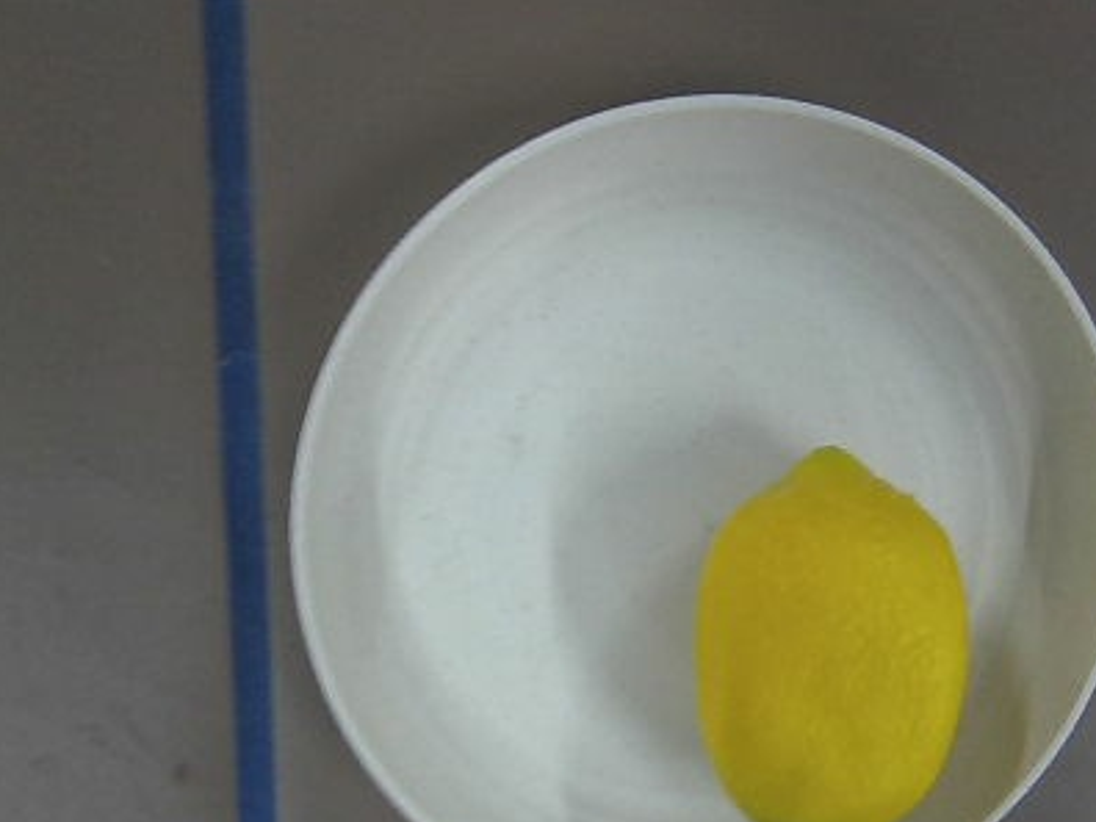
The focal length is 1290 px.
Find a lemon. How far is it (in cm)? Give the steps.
Location: (834, 640)
Edge pixels: (728, 518), (929, 786)
Size in pixels = sqrt((929 - 728)^2 + (786 - 518)^2) = 335 px
Real size ≈ 7.3 cm
Distance from the camera = focal length * real size / size in pixels = 1290 * 7.3 / 335 = 28.1 cm
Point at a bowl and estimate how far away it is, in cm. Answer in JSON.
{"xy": [693, 291], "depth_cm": 31.5}
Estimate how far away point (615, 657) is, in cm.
32.7
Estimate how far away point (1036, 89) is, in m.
0.313
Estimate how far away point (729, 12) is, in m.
0.307
